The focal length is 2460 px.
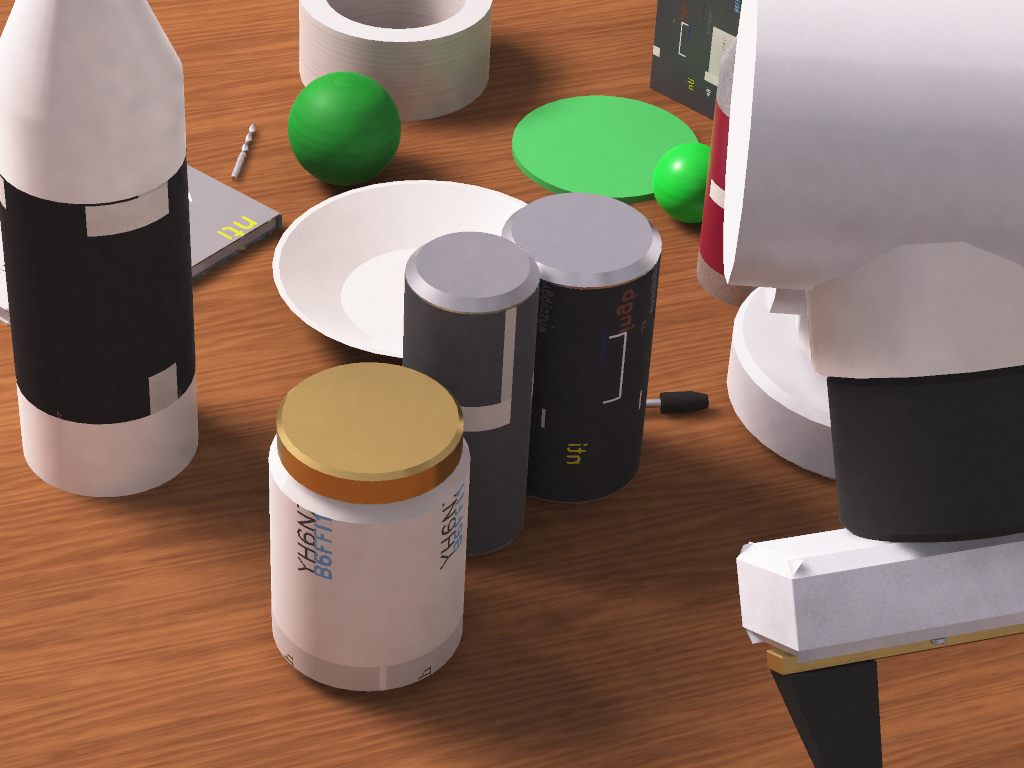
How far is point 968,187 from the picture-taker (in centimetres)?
69.6

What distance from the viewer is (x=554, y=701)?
38.00 inches

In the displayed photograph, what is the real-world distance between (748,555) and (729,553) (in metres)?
0.289

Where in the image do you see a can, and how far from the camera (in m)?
(480, 363), 0.961 m

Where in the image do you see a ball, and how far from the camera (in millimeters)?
[344, 128], 1206 millimeters

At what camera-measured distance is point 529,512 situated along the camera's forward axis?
105.3cm

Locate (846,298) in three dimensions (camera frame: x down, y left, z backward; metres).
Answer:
(-0.025, -0.098, -0.723)

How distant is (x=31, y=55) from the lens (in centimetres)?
93.1

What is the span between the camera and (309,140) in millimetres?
1212

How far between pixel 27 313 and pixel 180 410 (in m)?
0.082

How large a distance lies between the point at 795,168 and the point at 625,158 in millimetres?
576

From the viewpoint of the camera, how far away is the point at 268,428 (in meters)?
1.090

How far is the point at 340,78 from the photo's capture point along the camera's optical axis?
1217 millimetres

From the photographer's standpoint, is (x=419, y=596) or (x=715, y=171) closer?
(x=419, y=596)

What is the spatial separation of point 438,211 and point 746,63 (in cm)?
48.7

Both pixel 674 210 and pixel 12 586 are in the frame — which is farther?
pixel 674 210

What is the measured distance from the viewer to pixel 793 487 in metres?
1.074

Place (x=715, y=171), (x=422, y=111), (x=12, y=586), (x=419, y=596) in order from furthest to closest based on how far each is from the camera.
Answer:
(x=422, y=111) > (x=715, y=171) > (x=12, y=586) > (x=419, y=596)

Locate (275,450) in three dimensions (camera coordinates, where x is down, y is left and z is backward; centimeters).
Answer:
(2.5, 8.9, -93.0)
